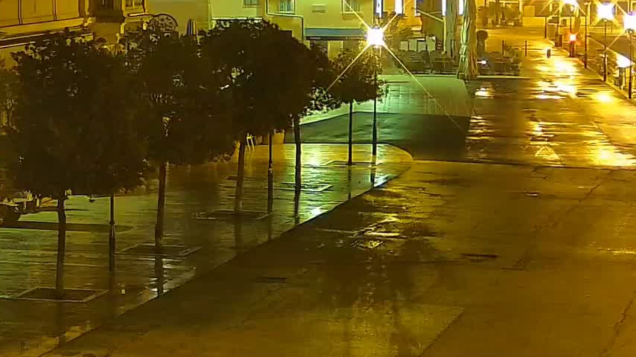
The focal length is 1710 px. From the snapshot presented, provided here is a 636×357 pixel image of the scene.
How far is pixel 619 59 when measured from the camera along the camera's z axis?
201 feet

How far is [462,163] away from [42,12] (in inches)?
427

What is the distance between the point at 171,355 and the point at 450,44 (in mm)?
38855

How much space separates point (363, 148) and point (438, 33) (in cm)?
2220

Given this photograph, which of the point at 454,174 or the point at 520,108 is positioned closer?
the point at 454,174

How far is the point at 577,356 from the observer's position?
2109cm

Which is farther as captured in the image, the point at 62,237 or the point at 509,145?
the point at 509,145

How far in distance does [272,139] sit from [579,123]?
53.7 ft

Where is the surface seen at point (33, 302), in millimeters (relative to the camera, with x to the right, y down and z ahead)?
(-3871, 1691, 23793)

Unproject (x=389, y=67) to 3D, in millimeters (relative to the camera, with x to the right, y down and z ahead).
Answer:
(2265, -3553, 54503)

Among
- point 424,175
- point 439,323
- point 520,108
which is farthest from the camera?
point 520,108

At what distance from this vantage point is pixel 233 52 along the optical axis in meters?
33.1

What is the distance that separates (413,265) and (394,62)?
28.0 metres

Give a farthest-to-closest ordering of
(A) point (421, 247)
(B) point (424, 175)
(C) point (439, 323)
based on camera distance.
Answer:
(B) point (424, 175), (A) point (421, 247), (C) point (439, 323)

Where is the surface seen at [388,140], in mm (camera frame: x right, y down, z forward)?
(1900, -1016, 46193)

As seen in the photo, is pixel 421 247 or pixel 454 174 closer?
pixel 421 247

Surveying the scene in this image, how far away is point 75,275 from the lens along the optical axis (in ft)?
84.8

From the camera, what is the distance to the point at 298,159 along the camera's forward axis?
35770mm

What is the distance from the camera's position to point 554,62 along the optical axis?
7078 centimetres

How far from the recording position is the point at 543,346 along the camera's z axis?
2166 cm

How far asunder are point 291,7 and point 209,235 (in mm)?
45463

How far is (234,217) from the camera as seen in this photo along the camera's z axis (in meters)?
32.0

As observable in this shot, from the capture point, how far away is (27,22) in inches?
1422
